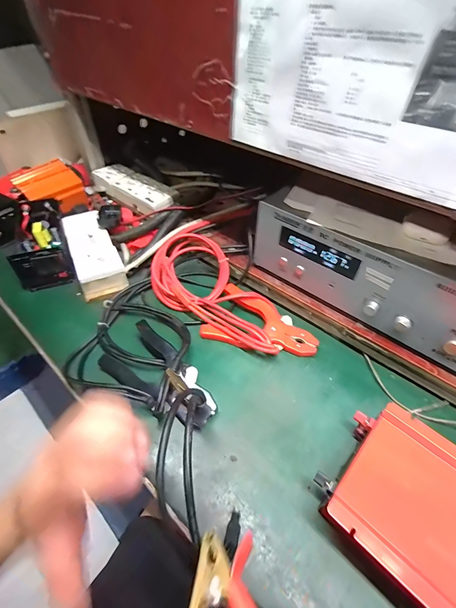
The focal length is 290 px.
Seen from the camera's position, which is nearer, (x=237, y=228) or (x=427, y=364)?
(x=427, y=364)

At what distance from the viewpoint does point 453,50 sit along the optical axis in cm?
25.0

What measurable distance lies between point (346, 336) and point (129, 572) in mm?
519

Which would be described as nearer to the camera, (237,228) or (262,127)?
(262,127)

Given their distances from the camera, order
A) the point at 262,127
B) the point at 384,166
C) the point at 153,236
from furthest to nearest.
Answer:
1. the point at 153,236
2. the point at 262,127
3. the point at 384,166

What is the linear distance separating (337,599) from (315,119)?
53.6 centimetres

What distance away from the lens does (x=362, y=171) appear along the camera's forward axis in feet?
1.170

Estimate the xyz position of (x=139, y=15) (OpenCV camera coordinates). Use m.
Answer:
(-0.145, -0.472, 0.478)

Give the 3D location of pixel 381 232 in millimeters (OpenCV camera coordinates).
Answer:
(223, -105, 426)

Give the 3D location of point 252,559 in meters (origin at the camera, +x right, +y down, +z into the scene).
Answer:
(0.028, 0.291, 0.332)

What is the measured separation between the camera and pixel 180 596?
45.6cm

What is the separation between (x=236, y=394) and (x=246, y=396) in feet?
0.049

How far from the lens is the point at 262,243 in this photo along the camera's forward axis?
1.814 feet

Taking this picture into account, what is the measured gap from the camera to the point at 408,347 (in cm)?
46.5

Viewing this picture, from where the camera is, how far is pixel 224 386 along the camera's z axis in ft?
1.575

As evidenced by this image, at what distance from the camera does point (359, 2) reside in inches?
10.52

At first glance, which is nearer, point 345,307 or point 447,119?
point 447,119

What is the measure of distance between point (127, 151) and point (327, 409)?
96.7cm

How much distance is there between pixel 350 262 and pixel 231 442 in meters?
0.325

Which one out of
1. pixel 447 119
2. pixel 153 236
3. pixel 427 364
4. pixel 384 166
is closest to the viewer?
pixel 447 119

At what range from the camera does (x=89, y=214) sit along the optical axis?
28.47 inches

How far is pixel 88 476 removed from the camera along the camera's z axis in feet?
0.625

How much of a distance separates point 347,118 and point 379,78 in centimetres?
4.2
